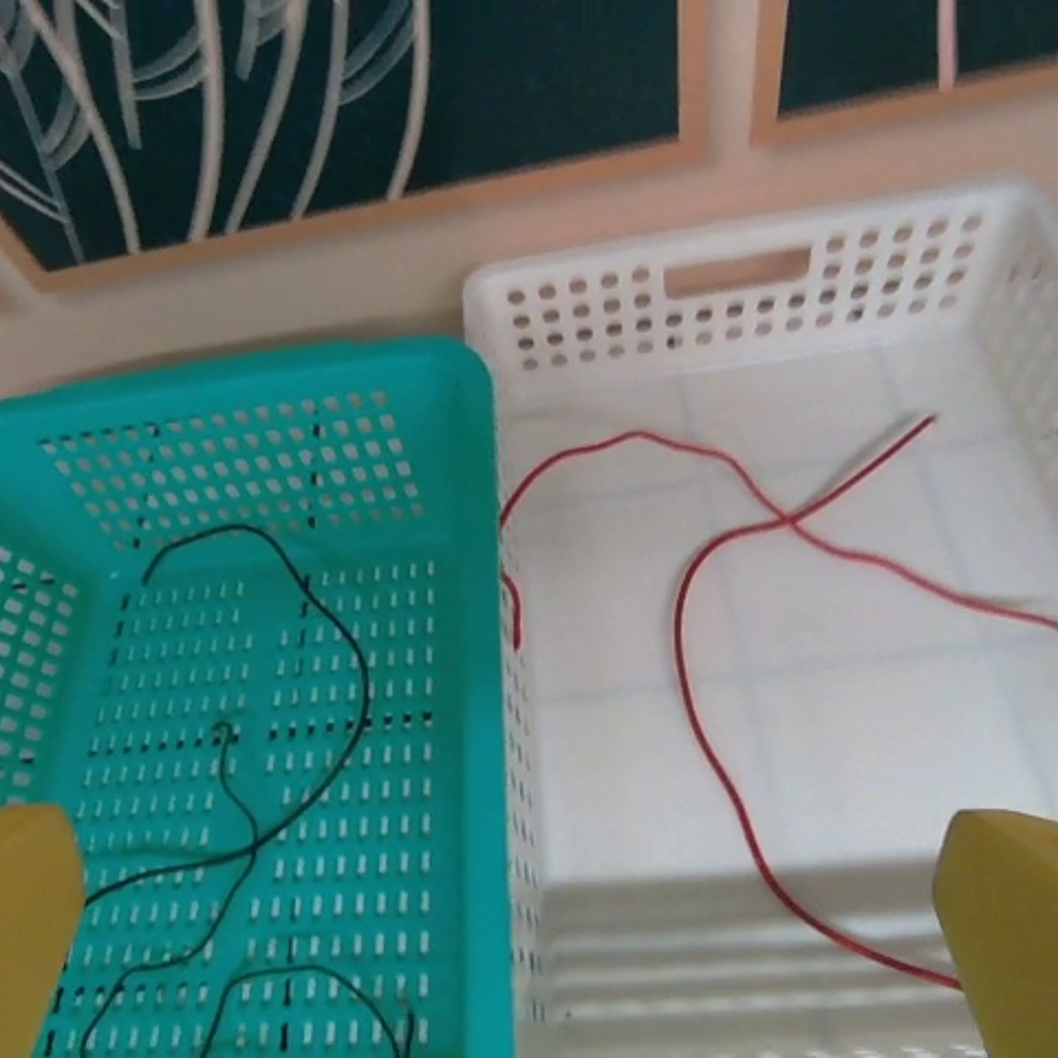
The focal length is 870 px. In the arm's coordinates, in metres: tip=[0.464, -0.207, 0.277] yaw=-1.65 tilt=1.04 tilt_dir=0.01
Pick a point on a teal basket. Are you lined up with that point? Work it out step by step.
Teal basket: at (267, 380)
Spot straight below the gripper: (610, 1016)
Error right in the picture ≈ -0.126 m
Error up in the picture ≈ 0.231 m
Picture right, in the arm's axes = (cos(yaw), sin(yaw)) = (cos(-1.65), sin(-1.65)) = (-0.079, -0.997)
Picture up, in the arm's axes = (-sin(yaw), cos(yaw)) = (0.997, -0.079)
Move = error right × picture right + error up × picture up = -0.126 × (-0.079, -0.997) + 0.231 × (0.997, -0.079) = (0.240, 0.107) m
New position = tip + move = (0.464, -0.207) + (0.240, 0.107) = (0.704, -0.100) m
Length of the move = √(0.240² + 0.107²) = 0.263 m
Lined up (within 0.02 m)? 0.263 ≥ 0.02, so no
